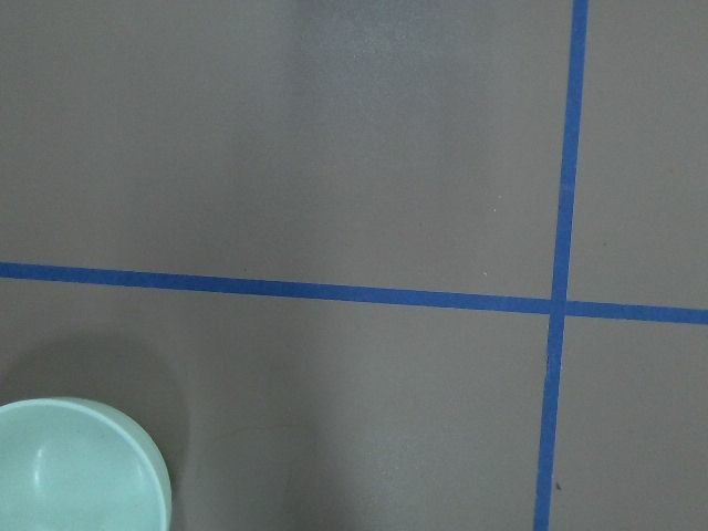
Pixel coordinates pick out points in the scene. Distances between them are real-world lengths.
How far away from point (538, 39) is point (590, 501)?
308mm

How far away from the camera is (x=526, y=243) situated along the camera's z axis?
1.104 feet

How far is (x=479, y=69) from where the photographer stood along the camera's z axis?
1.096 ft

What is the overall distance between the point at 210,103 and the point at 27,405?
210 millimetres

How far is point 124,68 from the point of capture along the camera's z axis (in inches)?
13.14

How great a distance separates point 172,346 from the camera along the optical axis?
1.105ft

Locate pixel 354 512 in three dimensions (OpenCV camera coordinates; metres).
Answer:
(0.000, 0.166, 0.339)

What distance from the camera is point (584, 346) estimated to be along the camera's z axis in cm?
33.8

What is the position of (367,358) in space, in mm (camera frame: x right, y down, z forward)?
(9, 63, 338)

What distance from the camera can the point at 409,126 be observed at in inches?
13.18

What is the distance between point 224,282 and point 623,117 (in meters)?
0.28

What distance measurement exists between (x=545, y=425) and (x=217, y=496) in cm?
22.3

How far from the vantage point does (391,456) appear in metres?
0.34

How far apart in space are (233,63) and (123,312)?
17.9cm

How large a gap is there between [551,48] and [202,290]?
0.28 m

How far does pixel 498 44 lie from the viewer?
33.4cm

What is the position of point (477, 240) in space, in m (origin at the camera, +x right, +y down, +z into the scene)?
(0.081, -0.015, 0.336)

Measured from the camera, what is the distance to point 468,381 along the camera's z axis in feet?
1.11
